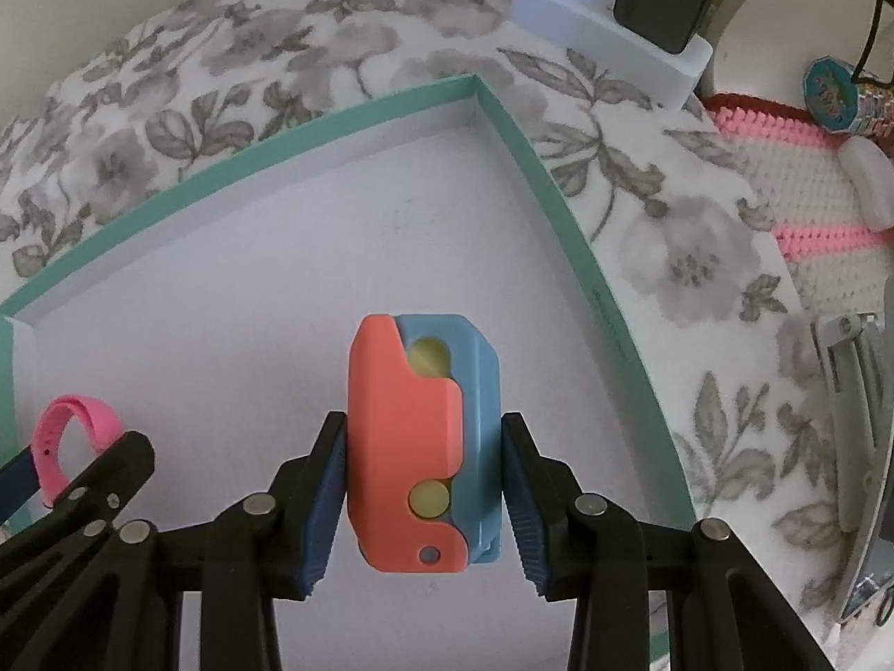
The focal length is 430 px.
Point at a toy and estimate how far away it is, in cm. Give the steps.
Location: (425, 378)
Edges: (347, 443), (499, 443)
Size in the image = 499 - 347 = 152 px
True size ~ 3.9 cm
Depth = focal length * true size / size in the image = 430 * 3.9 / 152 = 11.0 cm
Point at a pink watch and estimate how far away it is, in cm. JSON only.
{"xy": [103, 424], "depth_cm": 13.2}
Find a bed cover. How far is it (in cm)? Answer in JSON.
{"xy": [255, 59], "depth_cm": 22.2}
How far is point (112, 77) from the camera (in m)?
0.249
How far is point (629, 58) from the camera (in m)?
0.178
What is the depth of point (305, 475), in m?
0.091
